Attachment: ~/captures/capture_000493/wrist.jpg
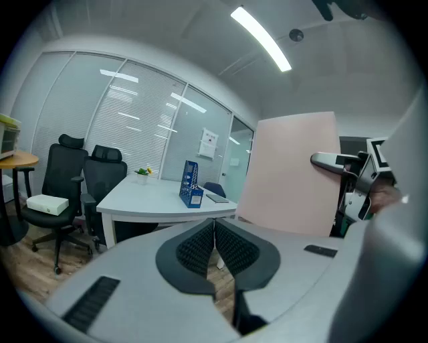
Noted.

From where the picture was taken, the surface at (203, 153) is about 1.70 m away.
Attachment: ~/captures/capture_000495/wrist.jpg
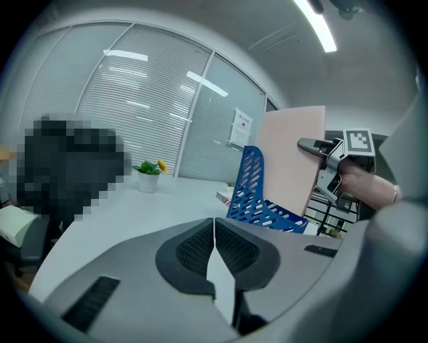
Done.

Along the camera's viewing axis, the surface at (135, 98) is 0.62 m out.
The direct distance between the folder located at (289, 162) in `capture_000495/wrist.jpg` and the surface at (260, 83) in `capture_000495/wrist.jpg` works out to 1.88 m.
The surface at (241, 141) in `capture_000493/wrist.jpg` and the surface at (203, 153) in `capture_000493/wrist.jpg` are 1.20 m apart.
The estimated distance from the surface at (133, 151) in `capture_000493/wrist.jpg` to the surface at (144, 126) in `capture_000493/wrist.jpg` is 0.36 m.
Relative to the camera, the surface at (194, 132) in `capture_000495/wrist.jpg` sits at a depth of 0.96 m.
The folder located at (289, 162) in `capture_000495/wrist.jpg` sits 0.23 m from the camera.
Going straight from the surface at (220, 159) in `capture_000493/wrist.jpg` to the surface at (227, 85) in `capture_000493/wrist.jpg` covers 1.68 m.
